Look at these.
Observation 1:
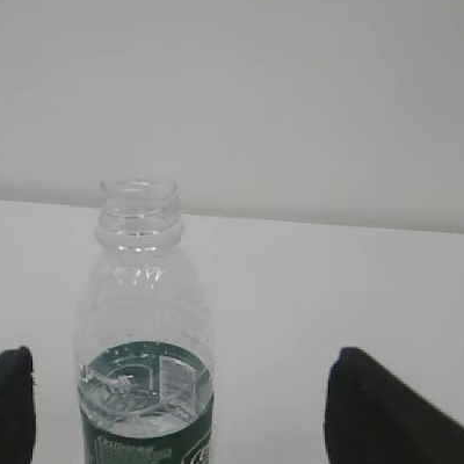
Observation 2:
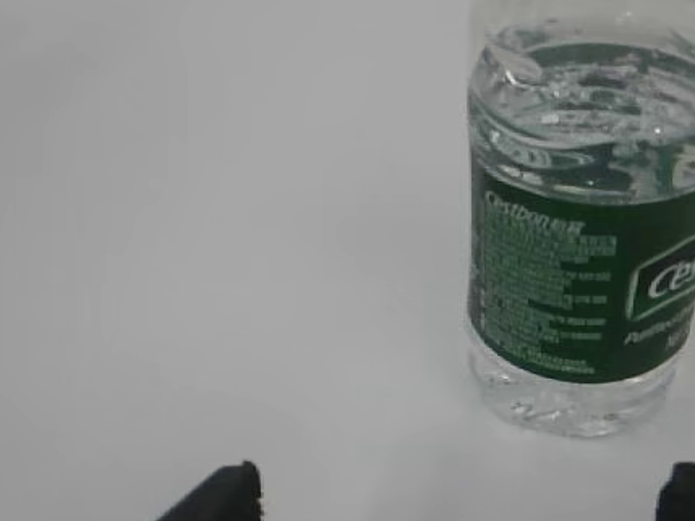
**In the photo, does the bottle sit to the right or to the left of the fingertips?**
right

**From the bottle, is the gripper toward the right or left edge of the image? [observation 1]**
right

